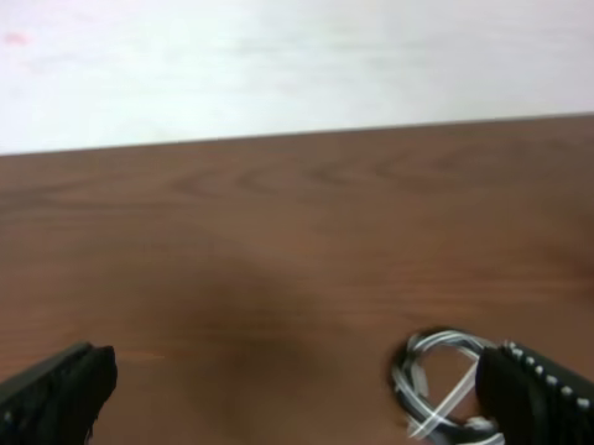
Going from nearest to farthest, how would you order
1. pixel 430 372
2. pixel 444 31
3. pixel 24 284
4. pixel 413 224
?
1. pixel 430 372
2. pixel 24 284
3. pixel 413 224
4. pixel 444 31

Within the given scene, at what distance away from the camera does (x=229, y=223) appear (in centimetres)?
52.2

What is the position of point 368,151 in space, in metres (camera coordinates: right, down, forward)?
(0.112, -0.112, 0.634)

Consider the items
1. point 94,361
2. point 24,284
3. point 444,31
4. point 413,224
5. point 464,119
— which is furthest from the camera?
point 464,119

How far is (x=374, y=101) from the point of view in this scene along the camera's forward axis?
0.64 meters

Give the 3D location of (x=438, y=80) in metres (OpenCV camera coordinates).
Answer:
(0.226, -0.226, 0.636)

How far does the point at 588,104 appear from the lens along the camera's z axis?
0.74 m

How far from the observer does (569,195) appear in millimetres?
591

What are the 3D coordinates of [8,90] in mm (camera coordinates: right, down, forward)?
(-375, -171, 519)

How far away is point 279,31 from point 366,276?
33.8 cm

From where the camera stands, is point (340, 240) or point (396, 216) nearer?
point (340, 240)

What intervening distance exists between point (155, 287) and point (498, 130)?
609 mm

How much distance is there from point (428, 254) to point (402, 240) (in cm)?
3.6

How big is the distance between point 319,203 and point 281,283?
140mm

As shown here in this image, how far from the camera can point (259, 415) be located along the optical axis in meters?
0.37

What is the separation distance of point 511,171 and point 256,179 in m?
0.40

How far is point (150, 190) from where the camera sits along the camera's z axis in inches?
21.77

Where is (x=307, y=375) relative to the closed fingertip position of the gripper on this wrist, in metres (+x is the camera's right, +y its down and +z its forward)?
(0.011, 0.117, 0.302)

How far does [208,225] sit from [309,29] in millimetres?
294

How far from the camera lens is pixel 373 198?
567 mm

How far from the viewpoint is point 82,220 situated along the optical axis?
0.51 metres

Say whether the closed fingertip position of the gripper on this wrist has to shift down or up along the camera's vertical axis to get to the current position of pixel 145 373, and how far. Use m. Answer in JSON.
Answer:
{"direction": "down", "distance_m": 0.114}

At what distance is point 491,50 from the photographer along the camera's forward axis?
61.2 cm

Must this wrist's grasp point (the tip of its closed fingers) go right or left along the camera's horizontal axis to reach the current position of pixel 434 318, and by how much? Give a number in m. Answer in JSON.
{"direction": "right", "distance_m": 0.154}

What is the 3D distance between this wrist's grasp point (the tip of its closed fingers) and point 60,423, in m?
0.05

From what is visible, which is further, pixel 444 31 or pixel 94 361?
pixel 444 31

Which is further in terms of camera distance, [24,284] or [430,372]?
[24,284]
